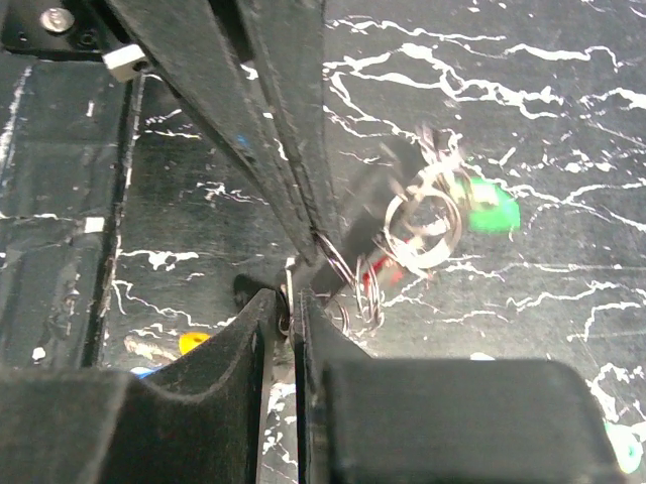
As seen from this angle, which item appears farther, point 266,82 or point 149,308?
point 149,308

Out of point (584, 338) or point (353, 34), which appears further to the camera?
point (353, 34)

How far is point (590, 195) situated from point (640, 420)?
0.445 feet

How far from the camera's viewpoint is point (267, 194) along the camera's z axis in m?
0.12

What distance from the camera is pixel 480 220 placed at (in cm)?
27.1

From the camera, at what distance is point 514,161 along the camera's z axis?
0.29m

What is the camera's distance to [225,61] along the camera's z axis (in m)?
0.10

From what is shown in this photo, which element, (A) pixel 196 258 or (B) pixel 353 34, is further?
(B) pixel 353 34

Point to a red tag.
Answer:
(385, 273)

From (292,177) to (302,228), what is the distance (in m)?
0.02

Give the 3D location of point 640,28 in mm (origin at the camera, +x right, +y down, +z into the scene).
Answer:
(242, -163, 342)

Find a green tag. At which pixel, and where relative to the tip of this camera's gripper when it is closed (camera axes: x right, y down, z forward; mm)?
(494, 214), offset (119, -36, 125)

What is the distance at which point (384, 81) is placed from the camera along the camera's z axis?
0.30 meters

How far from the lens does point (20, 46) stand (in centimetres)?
27.1

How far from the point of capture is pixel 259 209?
25.8cm

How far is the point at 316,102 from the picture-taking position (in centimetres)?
11.1

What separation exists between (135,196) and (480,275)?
0.21 metres

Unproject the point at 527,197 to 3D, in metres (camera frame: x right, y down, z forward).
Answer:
(0.129, -0.028, 0.281)

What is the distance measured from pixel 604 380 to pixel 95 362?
277 millimetres
